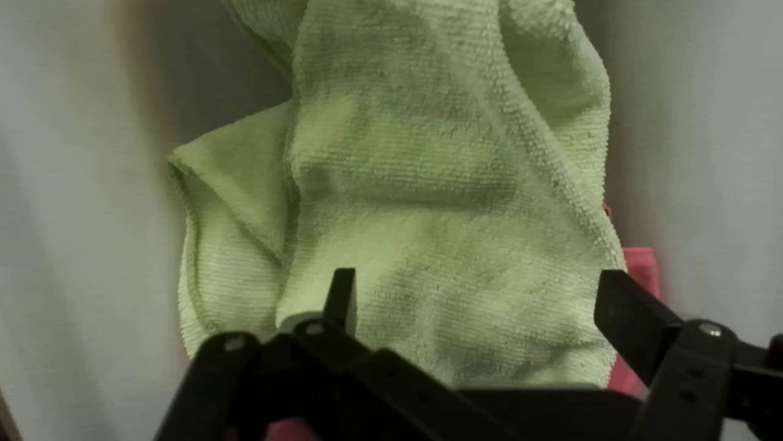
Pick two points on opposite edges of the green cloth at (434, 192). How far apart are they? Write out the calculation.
Physical size ≈ 19.0 cm
Opposite edges: (178, 192), (602, 192)
Apparent size = 602 - 178 = 424 px
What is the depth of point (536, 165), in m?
0.163
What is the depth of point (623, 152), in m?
0.213
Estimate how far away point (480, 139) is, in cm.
17.2
